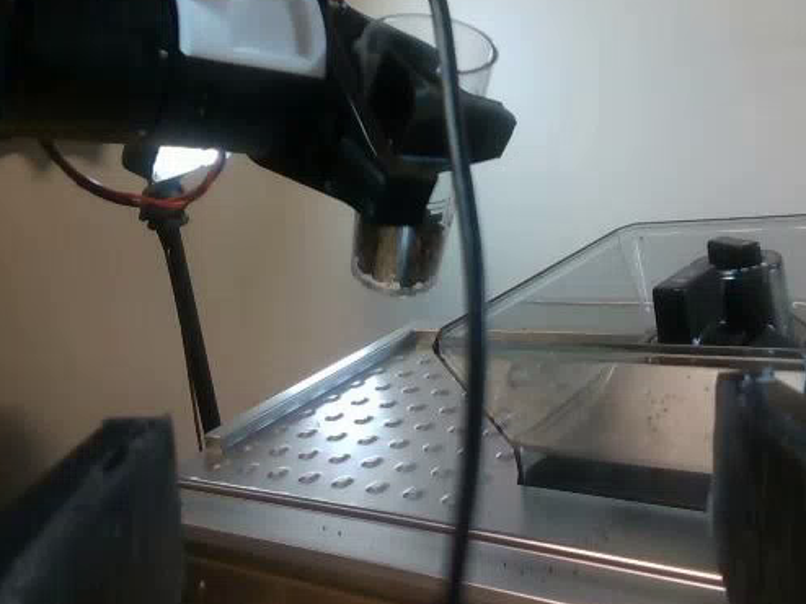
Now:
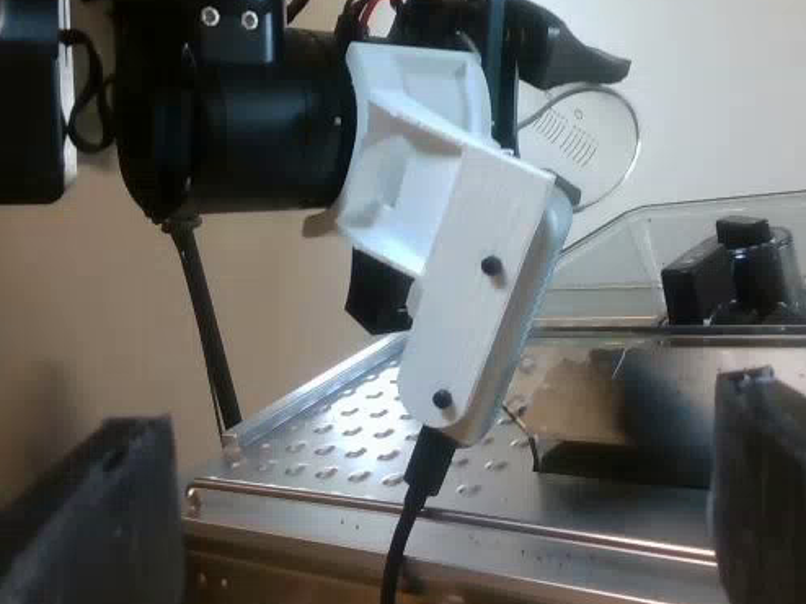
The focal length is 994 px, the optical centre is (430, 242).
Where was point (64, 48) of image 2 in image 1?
moved
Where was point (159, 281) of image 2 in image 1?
[142, 279]
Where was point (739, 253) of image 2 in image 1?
[730, 275]
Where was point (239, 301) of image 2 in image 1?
[222, 302]
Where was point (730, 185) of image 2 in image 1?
[717, 206]
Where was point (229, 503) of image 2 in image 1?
[210, 505]
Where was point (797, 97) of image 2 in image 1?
[787, 121]
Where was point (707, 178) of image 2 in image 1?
[695, 199]
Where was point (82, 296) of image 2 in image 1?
[64, 291]
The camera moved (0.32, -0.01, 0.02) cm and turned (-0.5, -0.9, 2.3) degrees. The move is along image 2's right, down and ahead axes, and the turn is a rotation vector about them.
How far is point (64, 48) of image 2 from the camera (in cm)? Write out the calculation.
Same point in image 1: it moved, so can't triangulate
Depth ≈ 27.1 cm
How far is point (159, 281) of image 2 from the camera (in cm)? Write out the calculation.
Same point in image 1: (142, 279)
Lens distortion: small
With the camera's turn undone = (142, 279) rotated by (0.5, 0.9, -2.3) degrees = (160, 281)
Disparity in x = 160 − 159 = 1 px, too small to triangulate
Depth ≈ 182.2 cm
